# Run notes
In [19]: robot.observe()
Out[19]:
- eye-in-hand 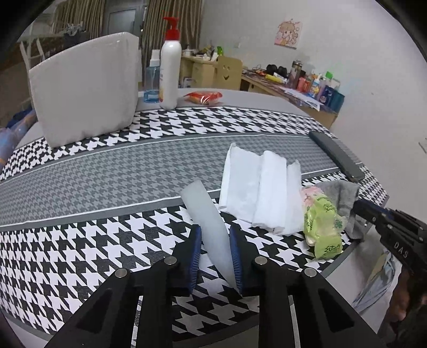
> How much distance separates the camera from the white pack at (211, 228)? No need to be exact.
13 centimetres
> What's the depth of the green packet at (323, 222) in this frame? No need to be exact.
12 centimetres
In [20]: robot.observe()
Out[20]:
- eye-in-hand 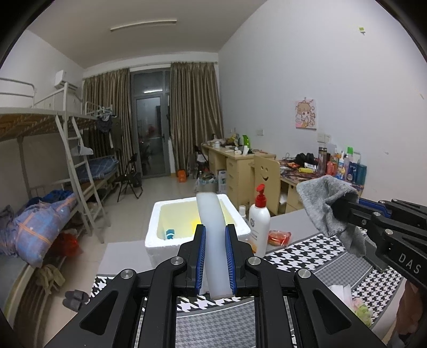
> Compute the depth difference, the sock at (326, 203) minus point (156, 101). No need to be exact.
-317 centimetres
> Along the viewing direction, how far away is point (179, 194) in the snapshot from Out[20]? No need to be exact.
283 centimetres
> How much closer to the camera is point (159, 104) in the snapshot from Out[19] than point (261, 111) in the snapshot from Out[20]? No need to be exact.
182 centimetres
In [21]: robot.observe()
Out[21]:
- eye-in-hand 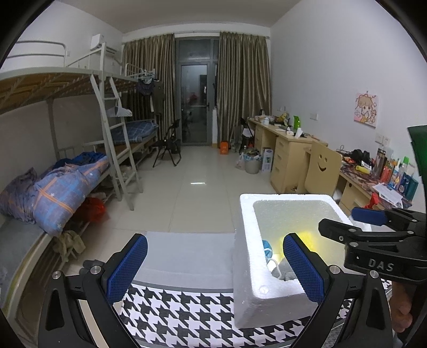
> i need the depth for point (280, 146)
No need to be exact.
180 centimetres
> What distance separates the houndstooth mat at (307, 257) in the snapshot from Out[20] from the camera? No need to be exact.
38 centimetres
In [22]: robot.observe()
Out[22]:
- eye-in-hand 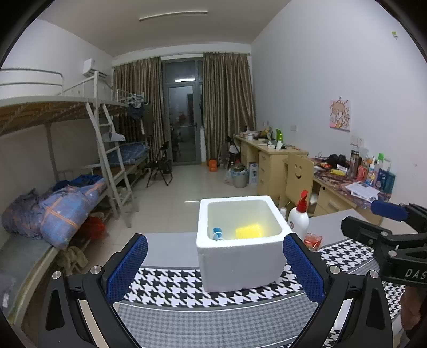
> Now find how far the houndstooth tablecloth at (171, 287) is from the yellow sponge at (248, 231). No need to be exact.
25 centimetres
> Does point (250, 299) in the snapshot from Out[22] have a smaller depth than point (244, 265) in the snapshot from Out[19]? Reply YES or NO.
NO
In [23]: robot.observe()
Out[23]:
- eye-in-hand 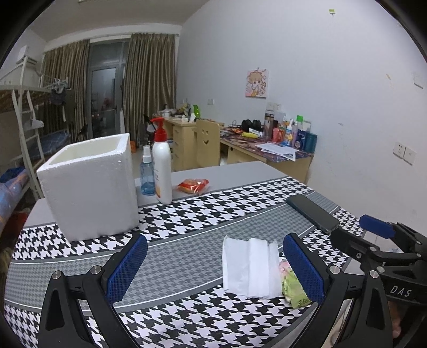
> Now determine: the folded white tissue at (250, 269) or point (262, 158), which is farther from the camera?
point (262, 158)
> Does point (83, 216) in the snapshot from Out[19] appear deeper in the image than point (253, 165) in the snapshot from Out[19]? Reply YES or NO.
NO
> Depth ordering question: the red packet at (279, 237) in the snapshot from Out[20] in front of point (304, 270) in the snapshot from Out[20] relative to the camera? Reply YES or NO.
NO
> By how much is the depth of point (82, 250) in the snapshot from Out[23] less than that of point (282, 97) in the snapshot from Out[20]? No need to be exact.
141 centimetres
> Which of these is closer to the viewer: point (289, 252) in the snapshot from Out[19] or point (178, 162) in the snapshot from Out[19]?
point (289, 252) in the snapshot from Out[19]
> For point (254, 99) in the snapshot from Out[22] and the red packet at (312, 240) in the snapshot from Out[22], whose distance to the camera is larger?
point (254, 99) in the snapshot from Out[22]
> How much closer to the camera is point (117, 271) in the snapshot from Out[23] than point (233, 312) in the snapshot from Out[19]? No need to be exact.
3 centimetres
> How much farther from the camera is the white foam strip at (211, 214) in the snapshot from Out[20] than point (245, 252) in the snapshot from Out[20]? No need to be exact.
5 centimetres
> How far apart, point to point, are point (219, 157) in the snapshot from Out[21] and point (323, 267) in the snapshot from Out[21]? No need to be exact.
313 centimetres
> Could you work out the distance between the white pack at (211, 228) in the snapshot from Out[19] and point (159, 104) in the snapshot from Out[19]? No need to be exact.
29 centimetres
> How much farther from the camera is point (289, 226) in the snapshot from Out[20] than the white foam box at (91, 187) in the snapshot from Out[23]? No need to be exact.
32 centimetres
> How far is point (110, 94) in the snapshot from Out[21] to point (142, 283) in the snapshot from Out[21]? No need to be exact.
343 centimetres
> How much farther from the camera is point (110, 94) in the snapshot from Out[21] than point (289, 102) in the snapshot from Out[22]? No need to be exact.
31 centimetres
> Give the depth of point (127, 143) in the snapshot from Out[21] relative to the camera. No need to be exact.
163 centimetres
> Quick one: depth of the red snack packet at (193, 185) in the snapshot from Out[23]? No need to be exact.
43 centimetres
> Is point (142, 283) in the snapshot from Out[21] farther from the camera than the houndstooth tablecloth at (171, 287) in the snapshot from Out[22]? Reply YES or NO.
NO
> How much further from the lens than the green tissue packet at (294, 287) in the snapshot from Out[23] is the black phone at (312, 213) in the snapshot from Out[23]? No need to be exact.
19 centimetres
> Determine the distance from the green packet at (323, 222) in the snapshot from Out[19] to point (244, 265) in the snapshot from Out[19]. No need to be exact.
9 centimetres
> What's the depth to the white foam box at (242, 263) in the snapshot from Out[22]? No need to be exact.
28 centimetres
